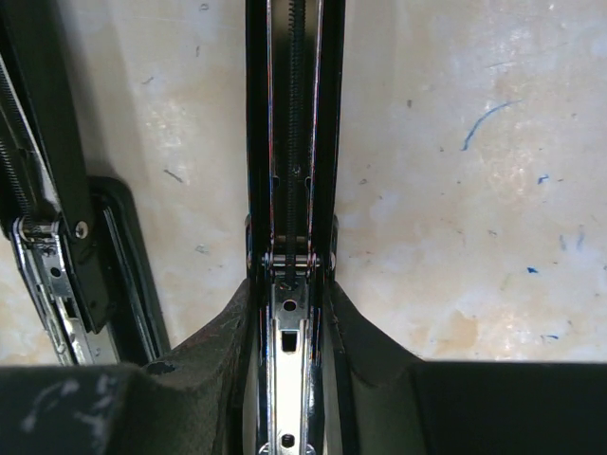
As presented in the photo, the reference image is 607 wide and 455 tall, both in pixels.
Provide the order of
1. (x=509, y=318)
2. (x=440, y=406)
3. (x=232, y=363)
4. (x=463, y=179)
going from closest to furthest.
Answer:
(x=440, y=406), (x=232, y=363), (x=463, y=179), (x=509, y=318)

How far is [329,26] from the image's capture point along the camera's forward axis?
9.8 cm

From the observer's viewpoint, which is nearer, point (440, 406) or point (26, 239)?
point (440, 406)

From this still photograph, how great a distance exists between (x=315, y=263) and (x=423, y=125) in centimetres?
5.4

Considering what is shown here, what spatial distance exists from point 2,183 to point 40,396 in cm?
12.2

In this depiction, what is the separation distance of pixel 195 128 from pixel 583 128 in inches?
4.72

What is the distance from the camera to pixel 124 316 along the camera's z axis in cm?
16.7

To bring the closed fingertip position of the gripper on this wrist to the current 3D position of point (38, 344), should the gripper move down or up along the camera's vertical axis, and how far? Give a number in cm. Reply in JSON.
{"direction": "down", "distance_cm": 3.7}

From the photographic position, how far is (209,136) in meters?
0.137

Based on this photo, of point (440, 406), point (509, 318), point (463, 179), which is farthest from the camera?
point (509, 318)

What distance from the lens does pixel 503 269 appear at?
0.146 m

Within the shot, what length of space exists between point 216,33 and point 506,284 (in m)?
0.130

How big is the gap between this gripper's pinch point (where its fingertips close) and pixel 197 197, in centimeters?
4.8

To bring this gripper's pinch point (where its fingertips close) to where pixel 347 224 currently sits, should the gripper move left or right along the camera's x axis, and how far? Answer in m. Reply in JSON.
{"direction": "right", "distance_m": 0.018}

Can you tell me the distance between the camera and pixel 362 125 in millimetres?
128

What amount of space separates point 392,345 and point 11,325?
7.79 inches

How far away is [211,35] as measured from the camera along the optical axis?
121 millimetres

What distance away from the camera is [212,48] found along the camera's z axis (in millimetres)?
123

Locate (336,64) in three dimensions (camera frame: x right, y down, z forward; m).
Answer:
(0.008, -0.040, 0.101)

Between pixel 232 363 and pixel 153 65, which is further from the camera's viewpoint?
pixel 153 65

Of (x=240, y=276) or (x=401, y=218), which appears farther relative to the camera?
(x=240, y=276)

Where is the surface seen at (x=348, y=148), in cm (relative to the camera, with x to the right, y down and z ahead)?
(1.5, -2.5, 13.2)

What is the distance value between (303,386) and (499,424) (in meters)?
0.126

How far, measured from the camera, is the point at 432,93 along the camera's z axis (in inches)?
4.76

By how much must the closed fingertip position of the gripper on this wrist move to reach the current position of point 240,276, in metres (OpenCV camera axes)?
(-0.023, -0.002, 0.015)

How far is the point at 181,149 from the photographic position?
141mm

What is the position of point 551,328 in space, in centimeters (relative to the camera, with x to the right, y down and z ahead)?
(9.6, 3.9, 15.6)
